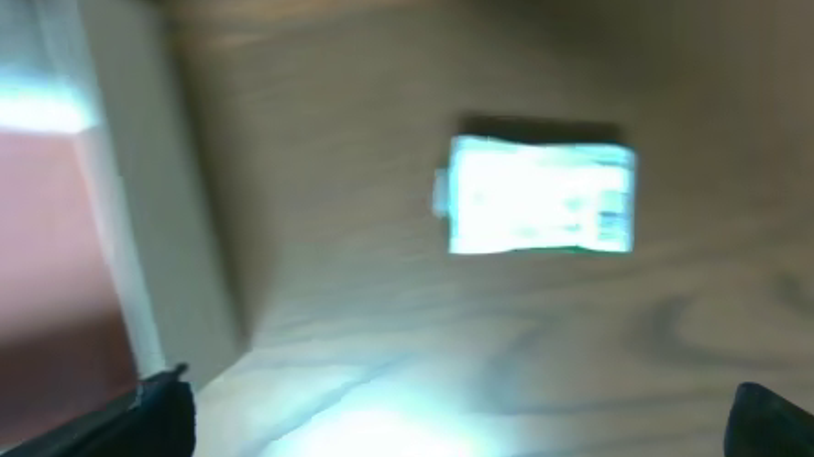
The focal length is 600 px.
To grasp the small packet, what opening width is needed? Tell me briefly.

Looks like 5.3cm.

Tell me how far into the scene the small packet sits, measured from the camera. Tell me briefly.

About 29.1cm.

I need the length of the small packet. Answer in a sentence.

I'd put the small packet at 10.4cm.

